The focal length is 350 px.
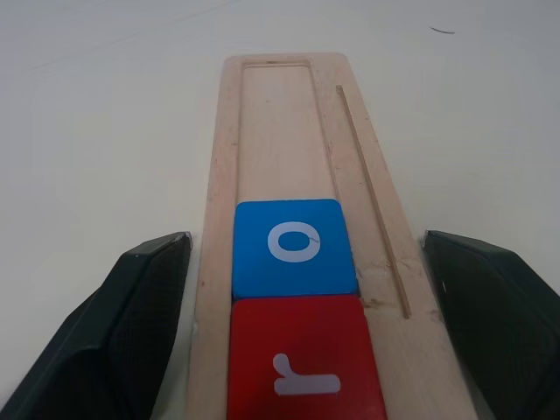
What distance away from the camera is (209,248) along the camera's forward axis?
0.319 feet

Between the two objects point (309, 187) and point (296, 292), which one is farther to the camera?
point (309, 187)

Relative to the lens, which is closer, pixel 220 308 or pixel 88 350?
pixel 88 350

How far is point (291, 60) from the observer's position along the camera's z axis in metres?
0.16

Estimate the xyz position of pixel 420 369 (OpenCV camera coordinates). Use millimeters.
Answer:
(31, 35, 77)

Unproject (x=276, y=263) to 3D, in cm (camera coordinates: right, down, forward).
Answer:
(-0.1, 1.3, 8.7)

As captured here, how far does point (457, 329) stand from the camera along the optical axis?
0.08 metres

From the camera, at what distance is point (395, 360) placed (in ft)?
0.26

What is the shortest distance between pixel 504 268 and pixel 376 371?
3.4cm

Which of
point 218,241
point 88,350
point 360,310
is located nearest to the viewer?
point 88,350

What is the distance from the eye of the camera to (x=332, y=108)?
0.14 metres

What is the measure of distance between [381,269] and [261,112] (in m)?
0.08

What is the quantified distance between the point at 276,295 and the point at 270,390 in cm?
2.1

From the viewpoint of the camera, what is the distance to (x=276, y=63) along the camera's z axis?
163 millimetres

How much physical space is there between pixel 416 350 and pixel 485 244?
3.0 centimetres

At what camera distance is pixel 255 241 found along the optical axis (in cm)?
9.2

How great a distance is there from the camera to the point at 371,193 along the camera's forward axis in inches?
4.38

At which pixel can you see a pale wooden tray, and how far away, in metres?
(281,131), 0.134 metres
